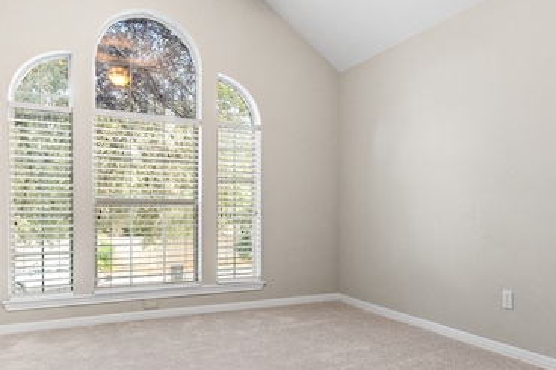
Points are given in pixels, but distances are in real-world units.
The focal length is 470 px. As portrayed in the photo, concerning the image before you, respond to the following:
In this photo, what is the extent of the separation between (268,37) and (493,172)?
2702 mm

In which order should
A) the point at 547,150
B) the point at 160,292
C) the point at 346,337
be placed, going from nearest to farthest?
the point at 547,150
the point at 346,337
the point at 160,292

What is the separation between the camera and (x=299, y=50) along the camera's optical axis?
513 centimetres

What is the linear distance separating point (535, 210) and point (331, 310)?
2.24m

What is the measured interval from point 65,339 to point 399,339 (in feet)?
8.56

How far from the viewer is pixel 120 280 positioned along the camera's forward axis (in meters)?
4.27

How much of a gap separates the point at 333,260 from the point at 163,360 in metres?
2.48

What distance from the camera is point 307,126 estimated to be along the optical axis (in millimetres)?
5111

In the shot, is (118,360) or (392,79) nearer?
(118,360)

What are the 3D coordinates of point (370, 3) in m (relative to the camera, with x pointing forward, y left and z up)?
(4.18, -0.80, 1.55)

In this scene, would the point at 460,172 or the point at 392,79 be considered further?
the point at 392,79

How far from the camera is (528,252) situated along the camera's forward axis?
3.11 m

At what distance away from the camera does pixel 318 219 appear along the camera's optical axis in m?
5.10

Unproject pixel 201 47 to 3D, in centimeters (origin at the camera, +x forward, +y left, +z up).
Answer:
(468, 73, 131)

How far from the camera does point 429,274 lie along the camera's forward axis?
3.92 meters

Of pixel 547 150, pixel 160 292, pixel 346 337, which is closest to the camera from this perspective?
pixel 547 150

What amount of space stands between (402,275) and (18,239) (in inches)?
130

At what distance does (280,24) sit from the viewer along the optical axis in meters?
5.06

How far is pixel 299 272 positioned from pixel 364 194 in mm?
1078

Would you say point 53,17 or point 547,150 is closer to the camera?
point 547,150

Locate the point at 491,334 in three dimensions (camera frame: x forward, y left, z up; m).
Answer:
(3.32, -1.55, -1.09)

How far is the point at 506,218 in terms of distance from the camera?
327 centimetres

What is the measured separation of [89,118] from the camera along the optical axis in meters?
4.18
